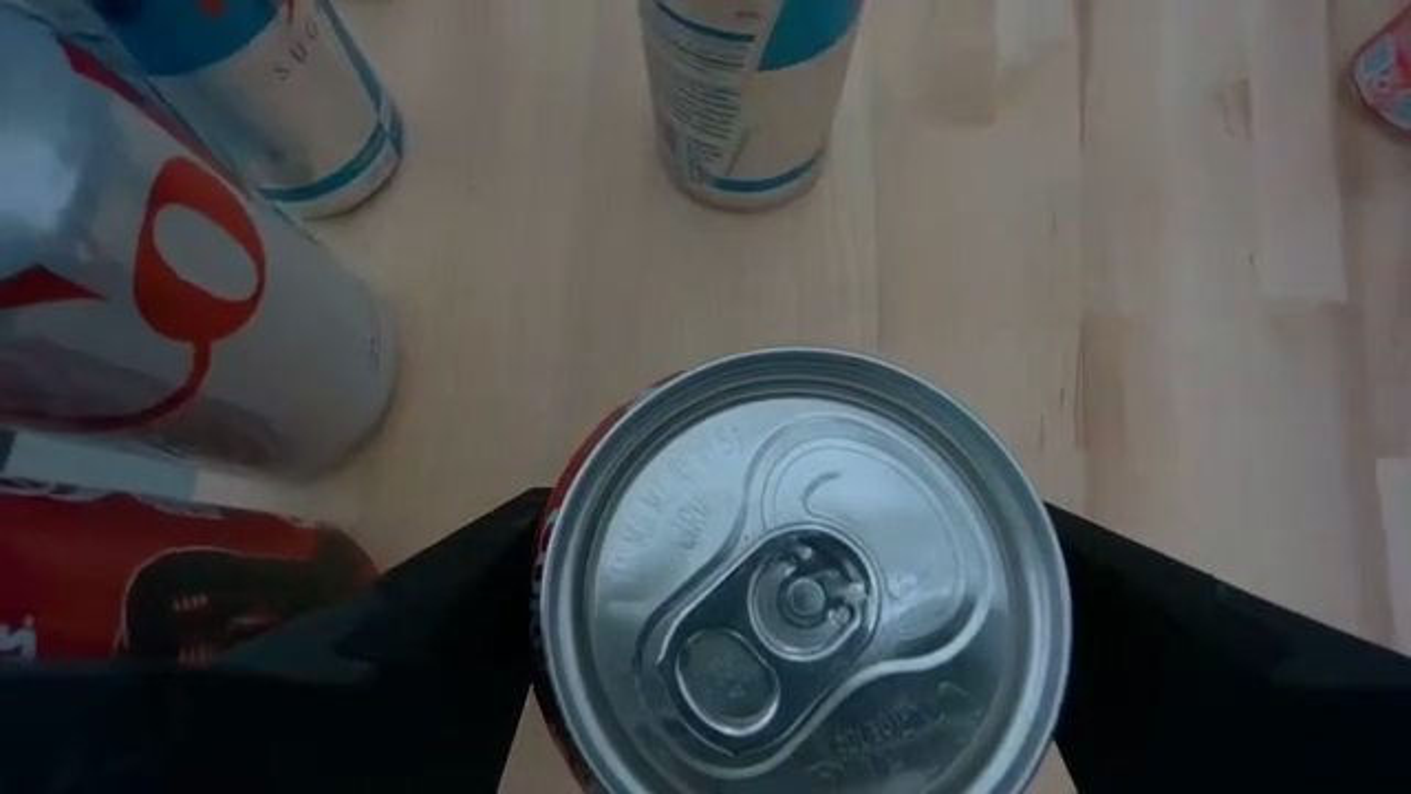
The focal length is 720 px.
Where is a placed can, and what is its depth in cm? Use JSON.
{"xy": [805, 627], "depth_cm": 6.9}
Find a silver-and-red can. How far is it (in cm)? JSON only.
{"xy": [199, 338], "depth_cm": 12.7}
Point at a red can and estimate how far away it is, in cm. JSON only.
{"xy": [144, 576], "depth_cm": 10.5}
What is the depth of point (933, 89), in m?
0.390
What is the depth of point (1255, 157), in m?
0.377
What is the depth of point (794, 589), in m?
0.070
